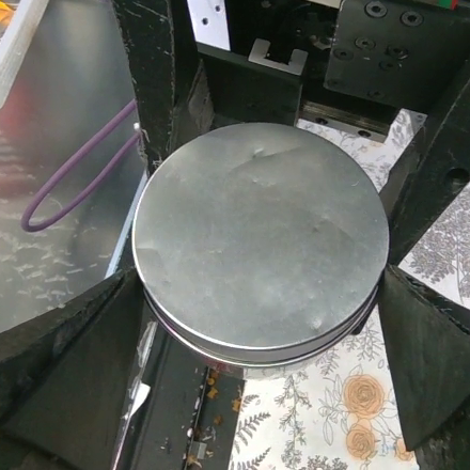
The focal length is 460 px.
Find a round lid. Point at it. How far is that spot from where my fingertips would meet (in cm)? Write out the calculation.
Where the fingertips would meet: at (259, 276), depth ≈ 14.9 cm
Round lid: at (262, 230), depth ≈ 14.5 cm
Forward = object depth − fingertip depth = 14.5 − 14.9 = -0.4 cm
Right of the fingertips ≈ 0.1 cm
Down from the fingertips ≈ -1.5 cm
Total distance = √(forward² + right² + down²) = √((-0.4)² + 0.1² + (-1.5)²) = 1.6 cm
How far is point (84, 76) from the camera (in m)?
0.627
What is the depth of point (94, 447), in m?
0.104
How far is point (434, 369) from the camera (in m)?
0.096
